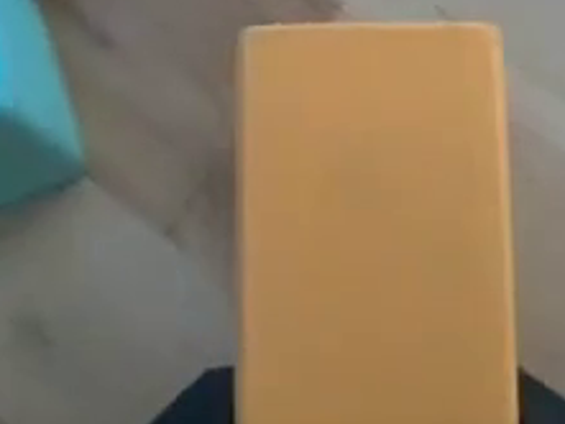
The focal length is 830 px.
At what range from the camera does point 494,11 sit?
4.95 inches

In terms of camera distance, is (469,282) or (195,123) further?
(195,123)

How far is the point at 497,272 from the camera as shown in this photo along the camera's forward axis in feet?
0.277

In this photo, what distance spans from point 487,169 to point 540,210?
0.121ft

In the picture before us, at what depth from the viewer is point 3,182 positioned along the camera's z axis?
11.7 cm

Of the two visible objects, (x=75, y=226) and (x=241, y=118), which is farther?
(x=75, y=226)

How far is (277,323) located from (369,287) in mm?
10

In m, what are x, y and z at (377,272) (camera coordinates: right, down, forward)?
(0.010, 0.006, 0.085)

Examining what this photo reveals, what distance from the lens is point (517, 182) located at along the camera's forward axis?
0.396 ft

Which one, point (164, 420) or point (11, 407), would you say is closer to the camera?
point (164, 420)

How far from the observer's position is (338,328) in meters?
0.084

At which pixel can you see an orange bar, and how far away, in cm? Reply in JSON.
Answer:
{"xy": [374, 287], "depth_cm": 8.4}

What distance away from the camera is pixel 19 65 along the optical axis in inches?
4.24

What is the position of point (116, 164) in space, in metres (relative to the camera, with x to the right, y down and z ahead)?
(-0.025, -0.007, 0.127)

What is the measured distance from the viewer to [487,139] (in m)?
0.087

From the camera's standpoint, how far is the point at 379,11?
12.7cm

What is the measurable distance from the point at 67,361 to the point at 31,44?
0.046 metres
